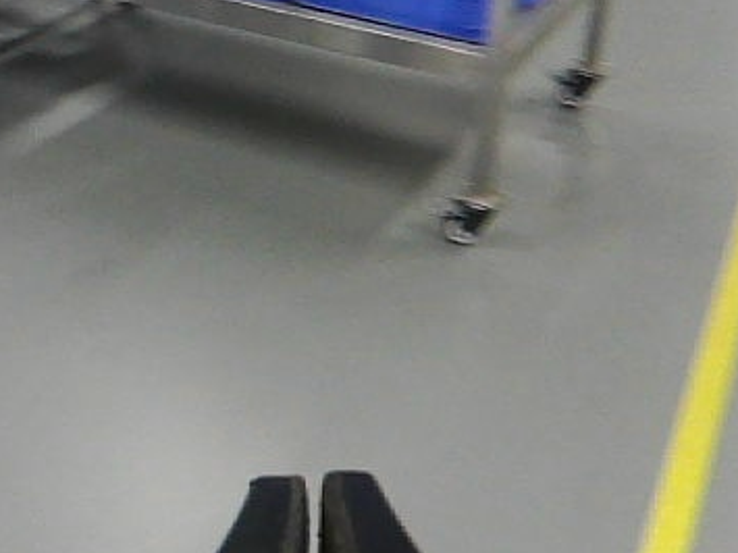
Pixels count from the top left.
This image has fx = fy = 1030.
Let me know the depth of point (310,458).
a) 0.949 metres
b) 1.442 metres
b
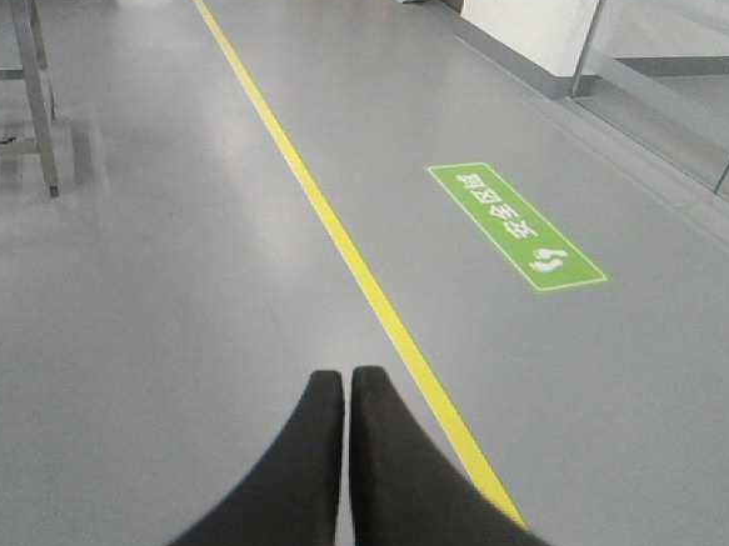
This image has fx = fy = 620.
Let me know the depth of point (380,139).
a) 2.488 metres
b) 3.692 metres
a
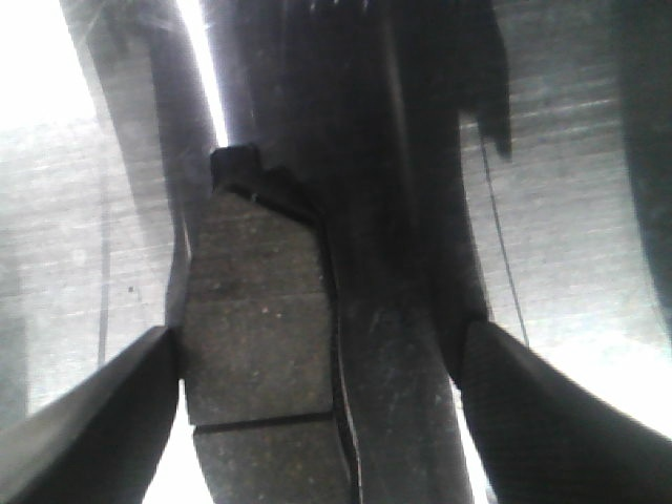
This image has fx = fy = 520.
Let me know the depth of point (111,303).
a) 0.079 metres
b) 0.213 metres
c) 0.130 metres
c
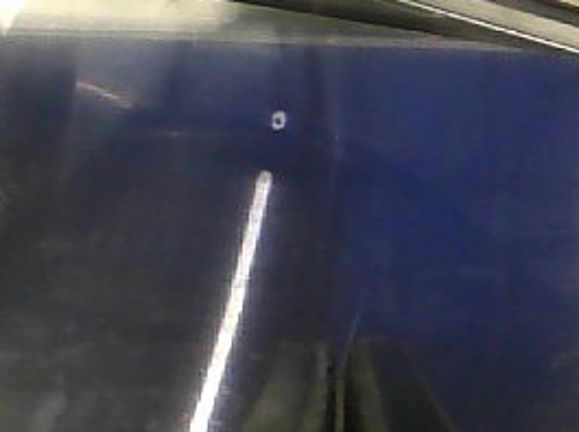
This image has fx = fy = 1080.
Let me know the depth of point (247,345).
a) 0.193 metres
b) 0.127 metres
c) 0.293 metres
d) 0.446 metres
d
